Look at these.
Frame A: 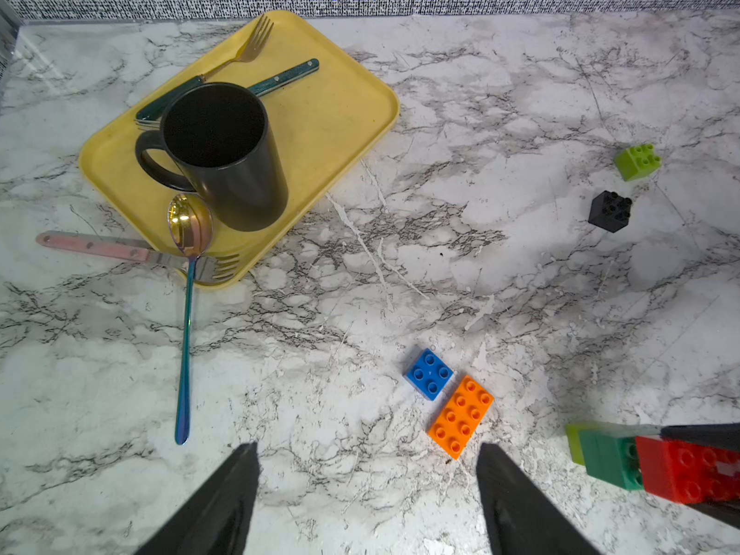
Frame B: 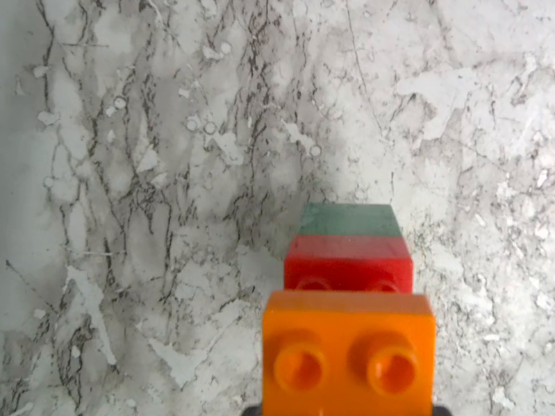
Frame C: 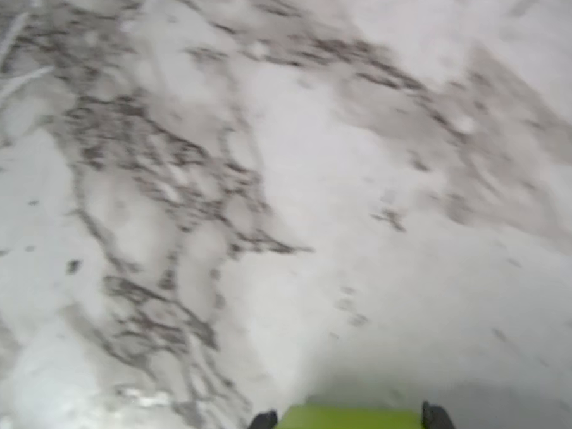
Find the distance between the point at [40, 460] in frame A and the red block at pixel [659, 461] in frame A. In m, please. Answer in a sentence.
The segment joining the point at [40, 460] in frame A and the red block at pixel [659, 461] in frame A has a length of 0.452 m.
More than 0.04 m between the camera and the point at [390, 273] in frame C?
yes
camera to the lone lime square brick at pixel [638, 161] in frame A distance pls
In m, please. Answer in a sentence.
The lone lime square brick at pixel [638, 161] in frame A sits 0.361 m from the camera.
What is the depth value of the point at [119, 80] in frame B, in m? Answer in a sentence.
The camera sees the point at [119, 80] in frame B at a depth of 0.198 m.
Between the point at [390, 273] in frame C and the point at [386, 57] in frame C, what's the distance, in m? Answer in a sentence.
The distance of the point at [390, 273] in frame C from the point at [386, 57] in frame C is about 0.056 m.
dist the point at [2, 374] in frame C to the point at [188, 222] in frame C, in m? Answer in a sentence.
The direct distance between the point at [2, 374] in frame C and the point at [188, 222] in frame C works out to 0.066 m.
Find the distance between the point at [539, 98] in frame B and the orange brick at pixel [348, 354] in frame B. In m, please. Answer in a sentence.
The estimated distance from the orange brick at pixel [348, 354] in frame B to the point at [539, 98] in frame B is 0.153 m.
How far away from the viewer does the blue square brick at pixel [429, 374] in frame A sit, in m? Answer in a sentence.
Relative to the camera, the blue square brick at pixel [429, 374] in frame A sits at a depth of 0.274 m.
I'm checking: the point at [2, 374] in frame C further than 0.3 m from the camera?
no
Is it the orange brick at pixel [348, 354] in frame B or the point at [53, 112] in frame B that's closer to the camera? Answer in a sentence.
In the comparison between the orange brick at pixel [348, 354] in frame B and the point at [53, 112] in frame B, the closer to the camera is the orange brick at pixel [348, 354] in frame B.
